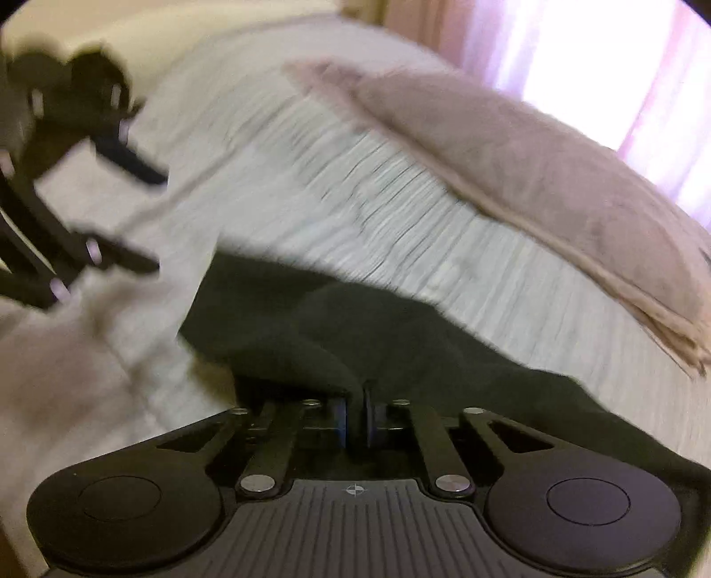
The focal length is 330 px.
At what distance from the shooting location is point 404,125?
447 millimetres

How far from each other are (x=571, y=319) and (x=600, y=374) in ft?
0.257

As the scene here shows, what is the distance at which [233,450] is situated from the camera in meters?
0.070

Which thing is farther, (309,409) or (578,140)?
(578,140)

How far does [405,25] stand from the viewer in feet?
3.347

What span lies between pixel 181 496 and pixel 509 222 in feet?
1.479

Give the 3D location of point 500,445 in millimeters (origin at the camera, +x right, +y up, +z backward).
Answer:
(35, -34, -66)

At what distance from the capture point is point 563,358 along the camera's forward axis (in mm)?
304

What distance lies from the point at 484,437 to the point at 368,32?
1.107 metres

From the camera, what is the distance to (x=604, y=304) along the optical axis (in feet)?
1.148

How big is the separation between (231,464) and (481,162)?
47.0 centimetres

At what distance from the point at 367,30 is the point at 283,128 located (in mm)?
739

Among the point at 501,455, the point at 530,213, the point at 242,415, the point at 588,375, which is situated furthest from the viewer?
the point at 530,213

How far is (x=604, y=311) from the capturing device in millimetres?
345

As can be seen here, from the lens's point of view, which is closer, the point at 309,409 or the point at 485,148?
the point at 309,409

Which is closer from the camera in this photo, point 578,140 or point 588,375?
point 588,375

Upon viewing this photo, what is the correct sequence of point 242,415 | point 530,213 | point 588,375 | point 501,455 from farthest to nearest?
point 530,213 → point 588,375 → point 242,415 → point 501,455

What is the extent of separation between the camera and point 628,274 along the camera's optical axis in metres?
0.333

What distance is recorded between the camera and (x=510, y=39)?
85.7cm

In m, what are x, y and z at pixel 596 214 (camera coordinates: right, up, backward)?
(0.360, 0.127, -0.371)

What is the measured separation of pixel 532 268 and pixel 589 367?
14.5cm

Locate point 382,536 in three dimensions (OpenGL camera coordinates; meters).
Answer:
(0.005, -0.037, -0.042)

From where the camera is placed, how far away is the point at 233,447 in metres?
0.070
